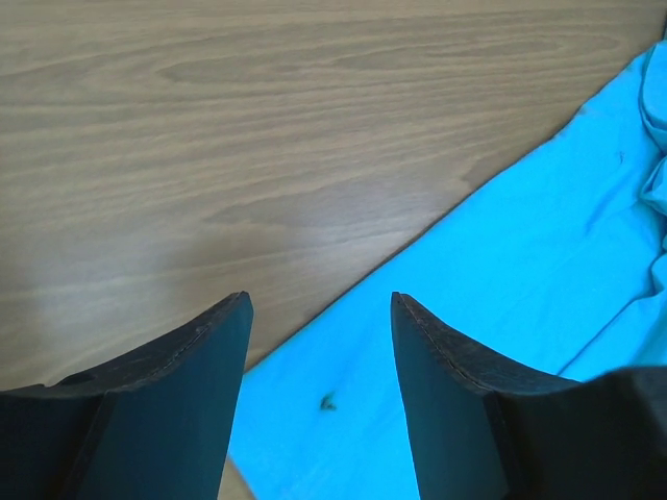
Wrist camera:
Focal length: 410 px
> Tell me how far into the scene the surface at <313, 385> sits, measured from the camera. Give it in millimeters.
267
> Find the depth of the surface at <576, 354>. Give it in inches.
13.0
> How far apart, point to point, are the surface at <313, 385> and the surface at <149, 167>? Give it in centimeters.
17.1
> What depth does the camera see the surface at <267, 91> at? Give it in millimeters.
268
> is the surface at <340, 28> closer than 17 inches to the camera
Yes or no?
yes
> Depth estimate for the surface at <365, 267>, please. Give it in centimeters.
28.3
